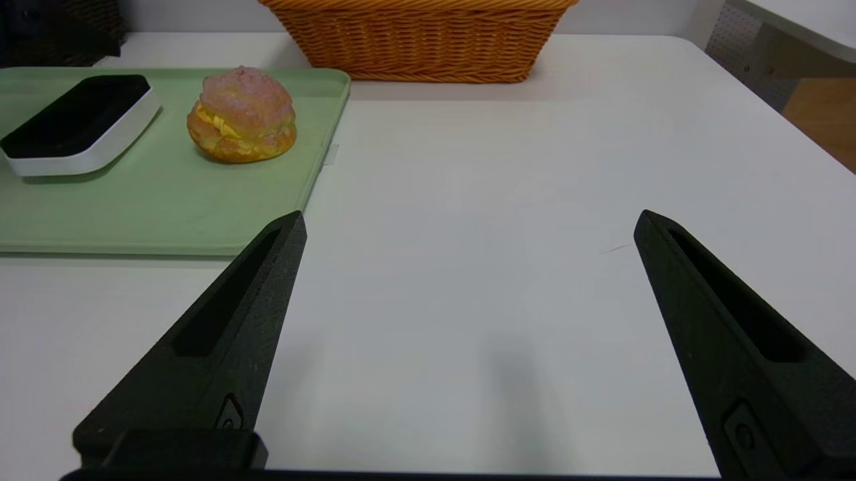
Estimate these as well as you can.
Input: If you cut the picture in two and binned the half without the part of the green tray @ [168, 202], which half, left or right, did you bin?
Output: right
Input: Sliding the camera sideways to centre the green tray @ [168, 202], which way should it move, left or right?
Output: left
